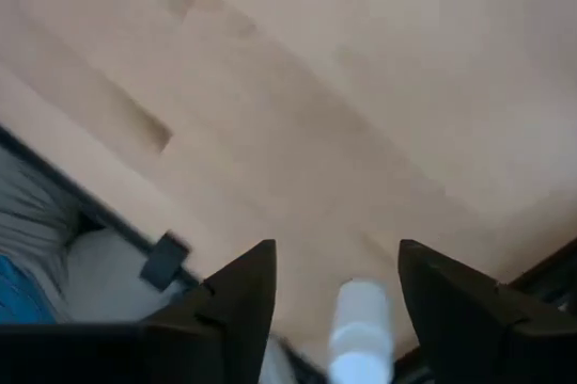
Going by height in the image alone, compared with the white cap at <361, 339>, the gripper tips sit higher.
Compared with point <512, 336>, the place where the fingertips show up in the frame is higher.
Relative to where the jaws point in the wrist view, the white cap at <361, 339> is 10.8 centimetres down.
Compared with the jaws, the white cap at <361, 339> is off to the right.
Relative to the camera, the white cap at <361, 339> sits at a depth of 21.8 centimetres.
